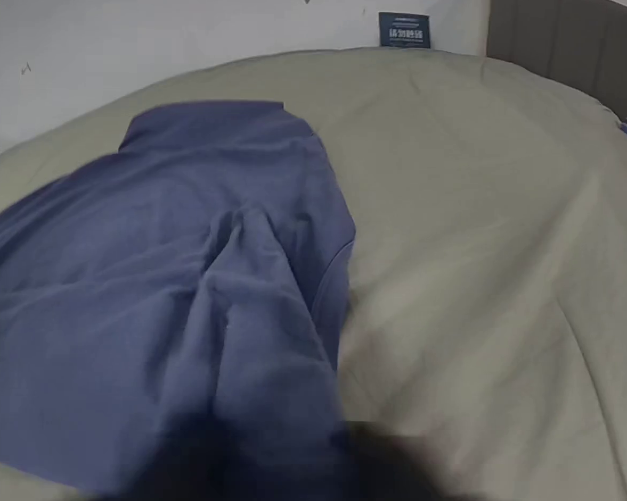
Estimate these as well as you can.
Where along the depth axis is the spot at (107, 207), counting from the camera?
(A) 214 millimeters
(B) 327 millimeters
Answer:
(A)
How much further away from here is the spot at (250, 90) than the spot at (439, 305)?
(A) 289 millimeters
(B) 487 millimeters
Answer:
(A)
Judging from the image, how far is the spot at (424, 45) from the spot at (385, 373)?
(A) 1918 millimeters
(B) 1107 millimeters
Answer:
(B)
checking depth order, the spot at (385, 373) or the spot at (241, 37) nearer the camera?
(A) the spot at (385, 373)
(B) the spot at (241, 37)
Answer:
(A)
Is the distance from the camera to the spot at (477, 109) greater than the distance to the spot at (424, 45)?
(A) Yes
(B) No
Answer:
(B)
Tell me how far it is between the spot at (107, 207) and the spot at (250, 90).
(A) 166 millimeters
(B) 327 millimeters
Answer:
(B)
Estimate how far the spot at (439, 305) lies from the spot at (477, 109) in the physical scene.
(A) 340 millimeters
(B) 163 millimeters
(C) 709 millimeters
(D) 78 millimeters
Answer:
(A)
